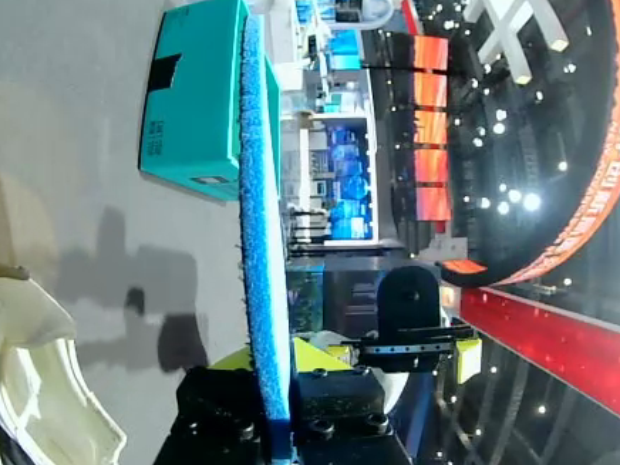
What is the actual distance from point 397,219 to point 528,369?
14.473 feet

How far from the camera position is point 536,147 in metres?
4.152

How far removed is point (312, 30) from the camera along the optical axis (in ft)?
16.238

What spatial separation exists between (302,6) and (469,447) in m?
10.322

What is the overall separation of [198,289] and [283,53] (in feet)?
17.077

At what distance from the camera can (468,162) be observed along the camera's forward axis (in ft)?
20.260

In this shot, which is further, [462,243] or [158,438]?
[462,243]

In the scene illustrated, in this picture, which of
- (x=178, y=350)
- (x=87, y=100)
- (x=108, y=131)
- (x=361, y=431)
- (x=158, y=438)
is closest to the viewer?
(x=361, y=431)

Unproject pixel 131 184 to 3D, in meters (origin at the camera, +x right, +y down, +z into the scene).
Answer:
(-0.242, -0.066, 0.355)

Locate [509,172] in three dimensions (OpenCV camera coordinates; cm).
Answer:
(399.5, -117.5, 496.5)

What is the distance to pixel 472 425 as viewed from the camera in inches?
210.30

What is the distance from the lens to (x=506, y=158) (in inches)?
197.42

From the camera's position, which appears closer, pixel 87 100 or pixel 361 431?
pixel 361 431

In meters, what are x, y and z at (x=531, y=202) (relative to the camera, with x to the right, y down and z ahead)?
(4.054, -0.535, 4.405)

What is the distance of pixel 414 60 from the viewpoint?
6.139m

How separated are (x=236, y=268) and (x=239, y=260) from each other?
0.035m

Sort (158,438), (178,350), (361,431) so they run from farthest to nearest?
(178,350)
(158,438)
(361,431)

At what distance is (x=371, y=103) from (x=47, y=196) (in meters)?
7.151

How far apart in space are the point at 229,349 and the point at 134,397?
1.383 feet

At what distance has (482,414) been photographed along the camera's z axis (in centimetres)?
513.2

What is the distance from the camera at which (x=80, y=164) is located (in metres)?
0.253

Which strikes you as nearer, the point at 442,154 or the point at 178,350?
the point at 178,350

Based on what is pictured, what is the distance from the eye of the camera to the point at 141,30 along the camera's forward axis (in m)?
0.320
